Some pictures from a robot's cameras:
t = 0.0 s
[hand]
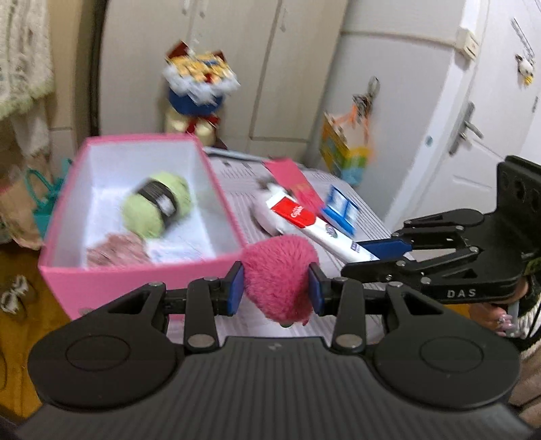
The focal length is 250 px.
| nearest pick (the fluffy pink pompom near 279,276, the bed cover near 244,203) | the fluffy pink pompom |
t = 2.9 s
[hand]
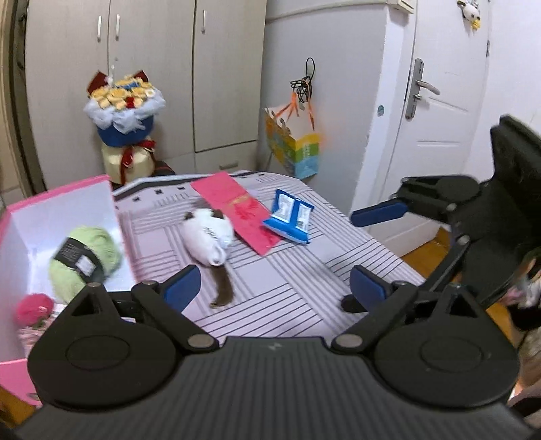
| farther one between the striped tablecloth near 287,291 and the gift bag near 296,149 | the gift bag |
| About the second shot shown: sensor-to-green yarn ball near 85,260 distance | 9.9 in |
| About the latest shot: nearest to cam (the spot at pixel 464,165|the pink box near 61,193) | the pink box near 61,193 |
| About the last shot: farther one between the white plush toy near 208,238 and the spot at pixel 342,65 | the spot at pixel 342,65 |
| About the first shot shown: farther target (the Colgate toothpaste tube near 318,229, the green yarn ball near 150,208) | the green yarn ball |
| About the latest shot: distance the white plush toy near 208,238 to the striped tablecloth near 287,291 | 5.1 in |
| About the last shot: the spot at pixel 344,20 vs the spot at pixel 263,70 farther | the spot at pixel 263,70 |
